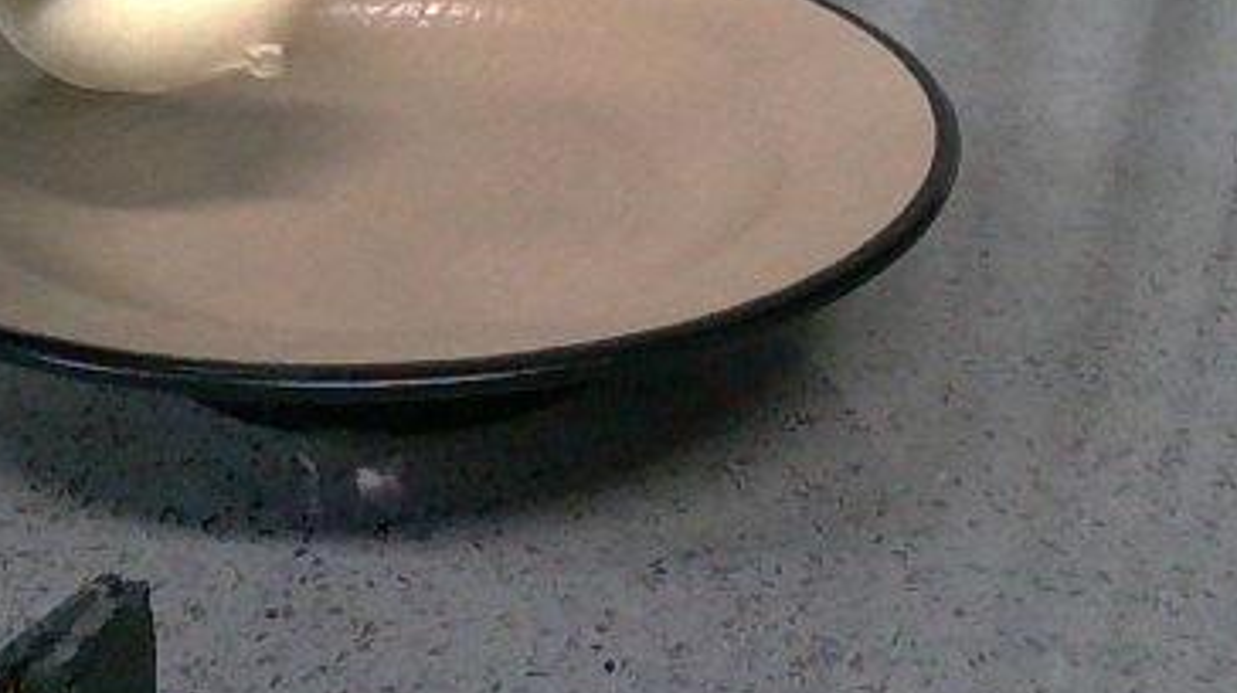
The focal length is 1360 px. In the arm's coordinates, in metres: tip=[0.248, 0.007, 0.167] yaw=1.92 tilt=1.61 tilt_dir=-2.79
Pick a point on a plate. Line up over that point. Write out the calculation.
Plate: pixel (545, 161)
Where the gripper would land: below the image
Offset right in the image: about -0.015 m
Offset up in the image: about 0.212 m
Image right, in the arm's axes = (cos(yaw), sin(yaw)) = (cos(1.92), sin(1.92)) = (-0.342, 0.940)
Image up, in the arm's axes = (-sin(yaw), cos(yaw)) = (-0.940, -0.342)
Move = offset right * image right + offset up * image up = -0.015 * (-0.342, 0.940) + 0.212 * (-0.940, -0.342) = (-0.194, -0.087) m
Goal = tip + move = (0.248, 0.007) + (-0.194, -0.087) = (0.054, -0.080) m
Distance to move = sqrt((-0.194)^2 + (-0.087)^2) = 0.213 m
Already lined up (within 0.02 m)? 0.213 >= 0.02, so no
